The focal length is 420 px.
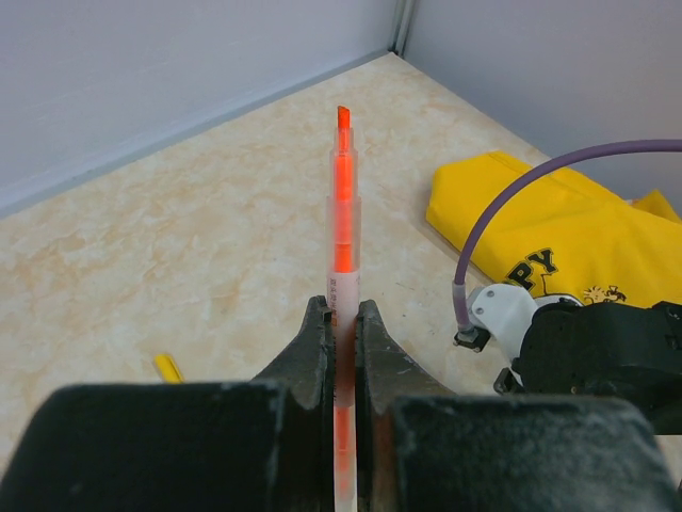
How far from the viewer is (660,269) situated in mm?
471

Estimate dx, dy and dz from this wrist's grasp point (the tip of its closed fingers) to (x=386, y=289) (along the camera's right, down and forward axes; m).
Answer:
(0.046, 0.020, 0.343)

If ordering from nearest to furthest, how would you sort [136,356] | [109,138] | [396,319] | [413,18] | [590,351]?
1. [590,351]
2. [136,356]
3. [396,319]
4. [109,138]
5. [413,18]

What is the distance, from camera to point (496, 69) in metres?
0.711

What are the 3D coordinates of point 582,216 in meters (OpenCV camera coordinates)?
(0.298, -0.051, 0.522)

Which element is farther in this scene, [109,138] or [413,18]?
[413,18]

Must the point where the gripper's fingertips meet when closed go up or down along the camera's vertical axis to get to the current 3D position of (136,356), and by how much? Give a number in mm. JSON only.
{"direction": "down", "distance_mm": 81}

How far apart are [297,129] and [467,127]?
28.1cm

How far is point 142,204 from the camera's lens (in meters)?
0.521

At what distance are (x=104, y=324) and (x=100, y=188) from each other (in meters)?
0.198

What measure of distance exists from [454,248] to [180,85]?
0.440 meters

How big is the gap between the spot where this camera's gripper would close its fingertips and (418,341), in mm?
328

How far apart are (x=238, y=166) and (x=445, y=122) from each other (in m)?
0.350

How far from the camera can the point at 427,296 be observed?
1.621 feet

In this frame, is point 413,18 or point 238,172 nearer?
point 238,172

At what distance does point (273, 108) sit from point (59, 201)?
328 mm

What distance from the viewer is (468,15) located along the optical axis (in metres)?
0.700

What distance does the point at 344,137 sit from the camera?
110 millimetres

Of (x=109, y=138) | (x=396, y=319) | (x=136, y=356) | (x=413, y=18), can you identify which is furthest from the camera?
(x=413, y=18)

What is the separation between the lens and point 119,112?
544mm

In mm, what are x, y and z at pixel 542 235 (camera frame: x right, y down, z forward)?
(236, -26, 497)

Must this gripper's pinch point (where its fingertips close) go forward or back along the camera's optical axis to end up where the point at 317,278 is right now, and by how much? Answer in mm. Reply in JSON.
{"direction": "forward", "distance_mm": 341}

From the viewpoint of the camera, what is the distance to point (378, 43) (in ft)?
2.667

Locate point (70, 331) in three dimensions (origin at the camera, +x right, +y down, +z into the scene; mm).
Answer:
(-280, 76, 418)

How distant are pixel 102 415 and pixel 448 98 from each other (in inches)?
30.80

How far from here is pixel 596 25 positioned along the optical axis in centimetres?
57.2

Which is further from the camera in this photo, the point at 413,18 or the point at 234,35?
the point at 413,18
